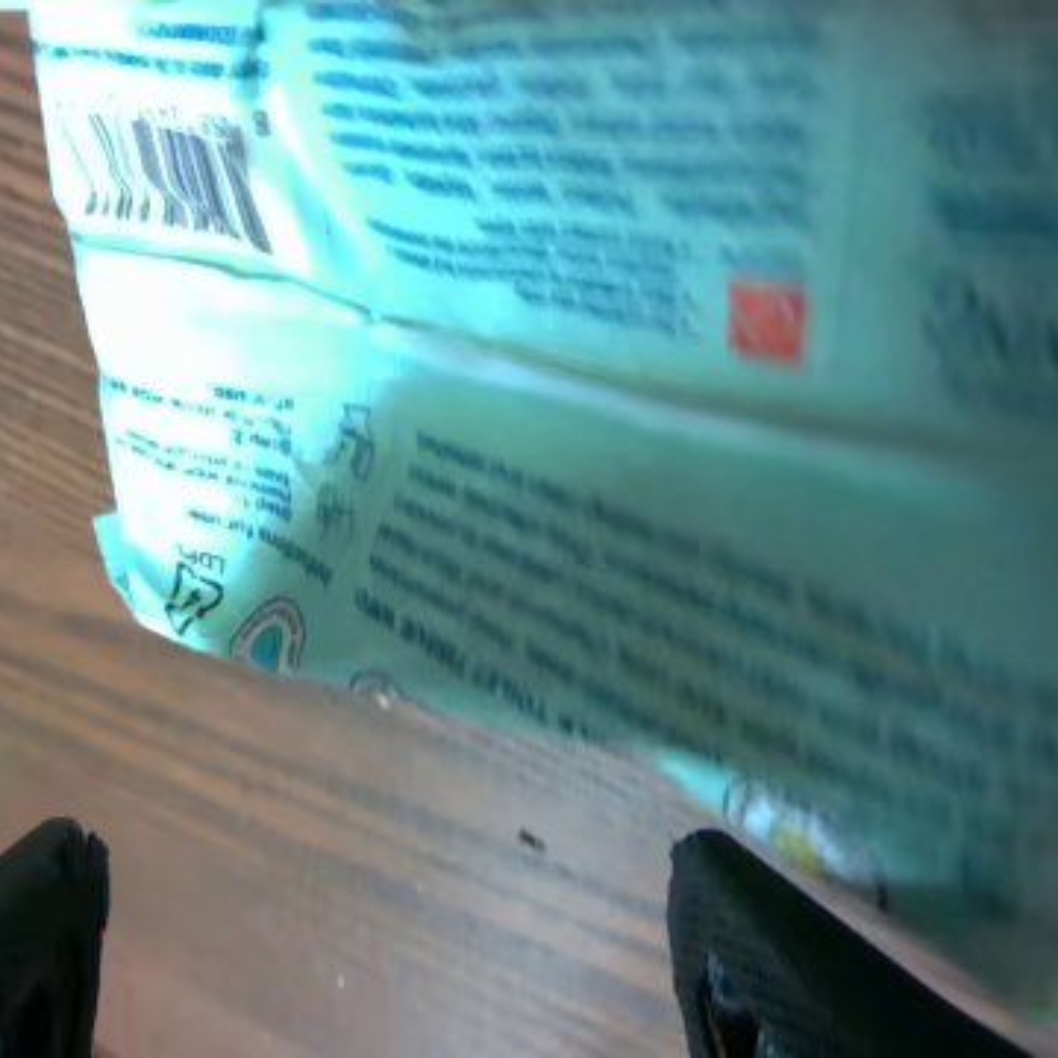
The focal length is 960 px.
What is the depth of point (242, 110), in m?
0.08
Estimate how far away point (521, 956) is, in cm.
15.7
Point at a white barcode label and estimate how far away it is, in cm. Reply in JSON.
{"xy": [160, 160], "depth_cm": 8.5}
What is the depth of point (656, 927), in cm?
13.8
